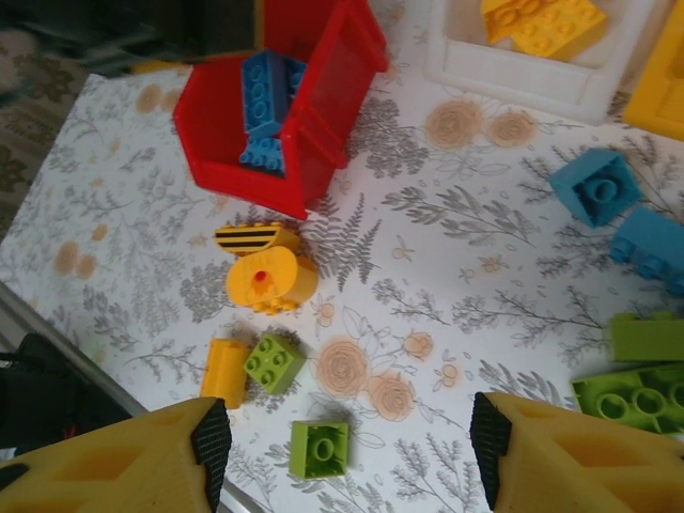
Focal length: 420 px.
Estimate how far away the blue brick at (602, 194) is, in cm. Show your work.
Actual span ≈ 4.0 cm
Edge pixels: (578, 158), (616, 215)
Span in pixels = √((616 − 578)² + (215 − 158)²) = 69 px
Depth = focal length × actual span ÷ span in pixels = 420 × 4.0 ÷ 69 = 24.3 cm
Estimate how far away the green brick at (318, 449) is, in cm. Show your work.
Actual span ≈ 3.7 cm
Edge pixels: (291, 449), (347, 449)
Span in pixels = 347 − 291 = 56 px
Depth = focal length × actual span ÷ span in pixels = 420 × 3.7 ÷ 56 = 27.8 cm
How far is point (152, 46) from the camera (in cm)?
19.4
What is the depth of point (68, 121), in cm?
53.9
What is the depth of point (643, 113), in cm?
22.4
